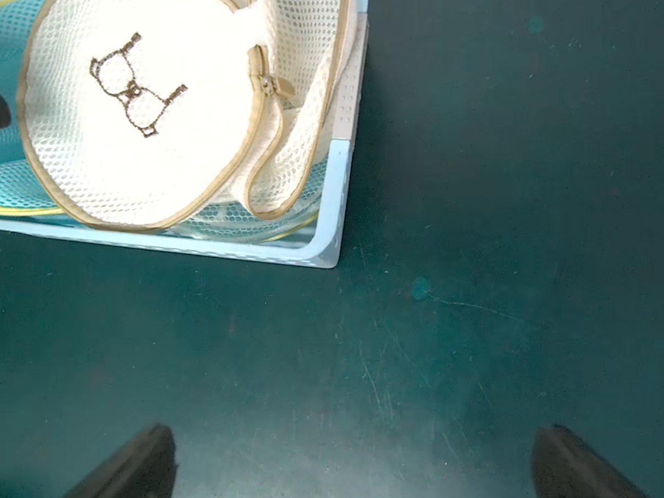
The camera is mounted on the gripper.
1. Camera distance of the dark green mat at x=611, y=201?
approximately 25.4 cm
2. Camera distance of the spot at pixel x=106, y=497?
approximately 7.5 cm
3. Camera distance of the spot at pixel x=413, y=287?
approximately 26.7 cm
